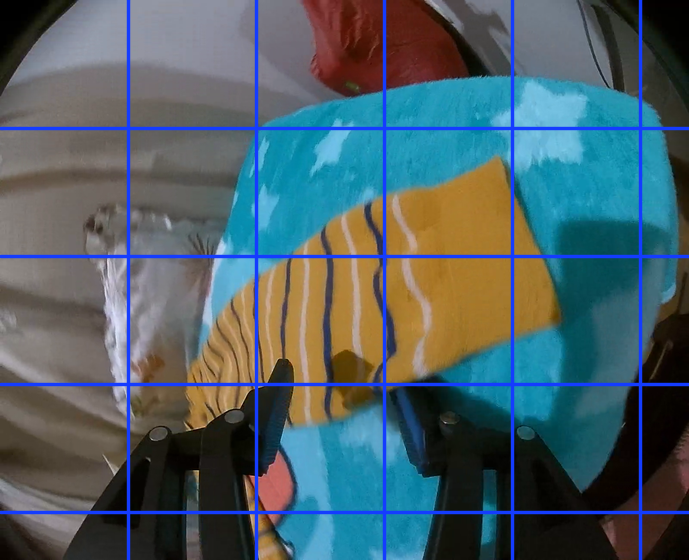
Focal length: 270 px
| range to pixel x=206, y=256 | 43.6 cm |
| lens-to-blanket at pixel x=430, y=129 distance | 12.5 cm |
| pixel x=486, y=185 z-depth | 9.8 cm |
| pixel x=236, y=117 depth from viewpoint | 36.6 cm |
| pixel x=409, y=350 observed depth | 11.3 cm |
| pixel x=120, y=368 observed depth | 39.4 cm |
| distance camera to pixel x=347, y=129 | 18.4 cm |
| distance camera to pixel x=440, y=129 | 12.0 cm |
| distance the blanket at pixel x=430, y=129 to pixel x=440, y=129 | 0.7 cm |
